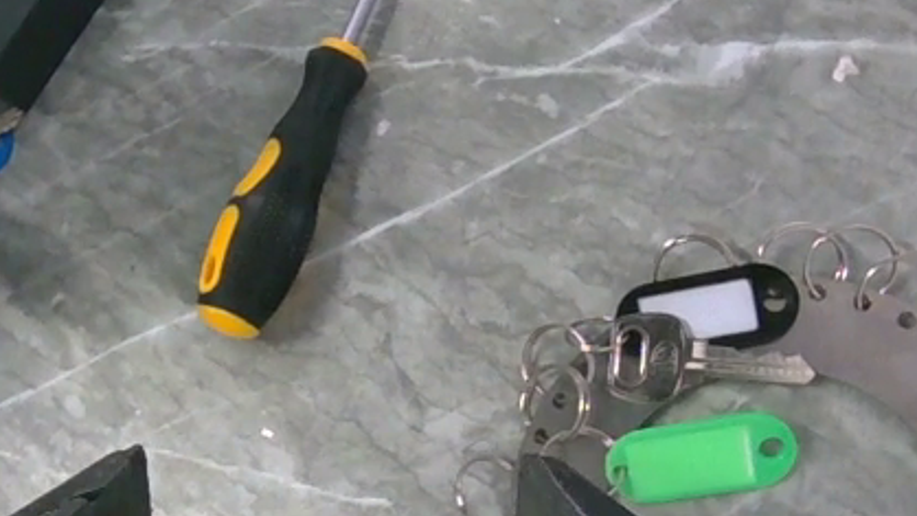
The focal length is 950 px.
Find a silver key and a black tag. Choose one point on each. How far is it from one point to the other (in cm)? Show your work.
Silver key: pixel (659, 363), depth ~ 26.3 cm
Black tag: pixel (738, 301), depth ~ 26.0 cm
Difference across the image ~ 2.7 cm
Depth difference = 26.3 - 26.0 = 0.3 cm
Total distance = sqrt(difference across the image**2 + depth difference**2) = sqrt(2.7**2 + 0.3**2) = 2.7 cm
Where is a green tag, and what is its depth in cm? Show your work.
Pixel: (725, 455)
Opposite edges: (606, 471), (797, 444)
Apparent size = sqrt((797 - 606)**2 + (471 - 444)**2) = 193 px
True size ~ 5.0 cm
Distance = focal length * true size / apparent size = 950 * 5.0 / 193 = 24.6 cm
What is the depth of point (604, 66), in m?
0.30
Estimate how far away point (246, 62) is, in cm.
34.2
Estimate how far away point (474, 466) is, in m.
0.28
